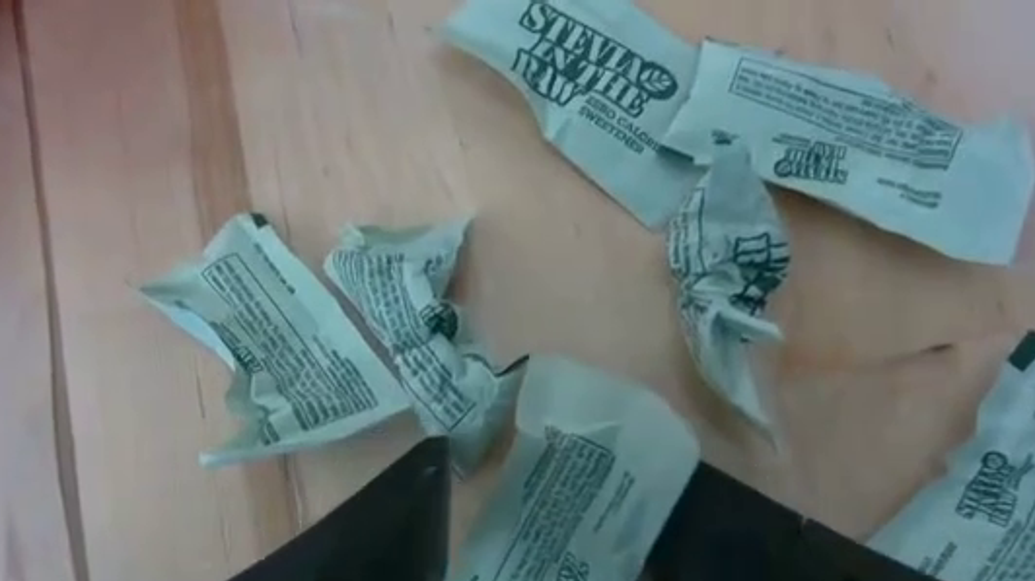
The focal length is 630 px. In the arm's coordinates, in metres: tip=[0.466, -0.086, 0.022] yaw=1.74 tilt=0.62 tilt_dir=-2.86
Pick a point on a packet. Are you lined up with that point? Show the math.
Packet: pixel (930, 175)
Where the gripper would land if lowered vertically: (546, 465)
Offset right in the image ≈ 0.069 m
Offset up in the image ≈ 0.050 m
Image right, in the arm's axes = (cos(yaw), sin(yaw)) = (cos(1.74), sin(1.74)) = (-0.168, 0.986)
Image up, in the arm's axes = (-sin(yaw), cos(yaw)) = (-0.986, -0.168)
Move = offset right * image right + offset up * image up = 0.069 * (-0.168, 0.986) + 0.050 * (-0.986, -0.168) = (-0.061, 0.060) m
Goal = tip + move = (0.466, -0.086) + (-0.061, 0.060) = (0.405, -0.026) m
Distance to move = sqrt((-0.061)^2 + 0.060^2) = 0.086 m
Lined up (within 0.02 m)? 0.086 >= 0.02, so no
